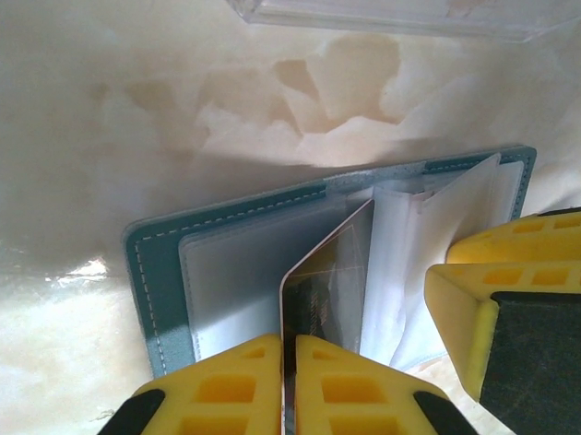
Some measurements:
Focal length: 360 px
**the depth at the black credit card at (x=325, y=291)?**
Around 10.6 centimeters.

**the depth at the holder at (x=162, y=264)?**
Around 9.9 centimeters.

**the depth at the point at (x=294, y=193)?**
Around 10.9 centimeters.

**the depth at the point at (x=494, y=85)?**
Around 12.8 centimeters.

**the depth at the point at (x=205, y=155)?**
Around 9.5 centimeters.

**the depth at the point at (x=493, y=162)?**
Around 13.6 centimeters.

